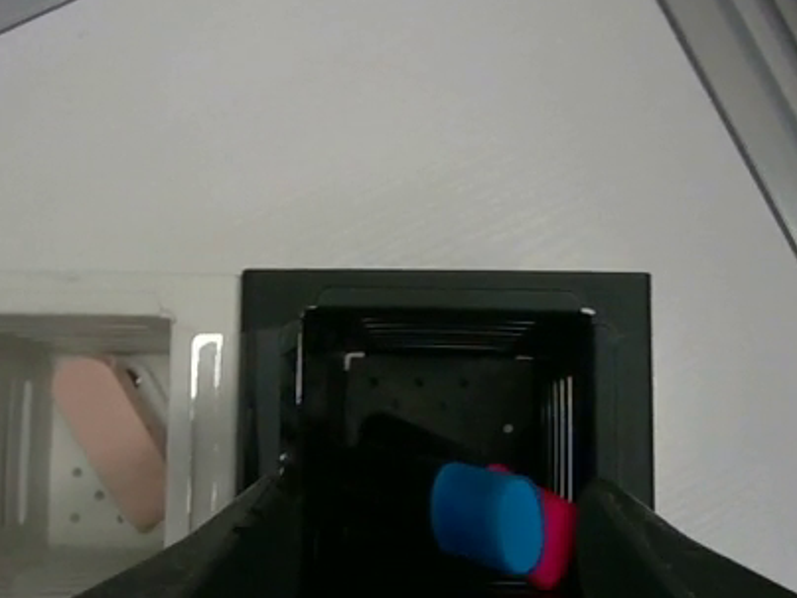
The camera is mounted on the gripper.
how much further does the gripper need to advance to be level with the pink eraser at (121, 437)

76 mm

lateral delta fingertips to the pink eraser at (121, 437)

105 mm to the left

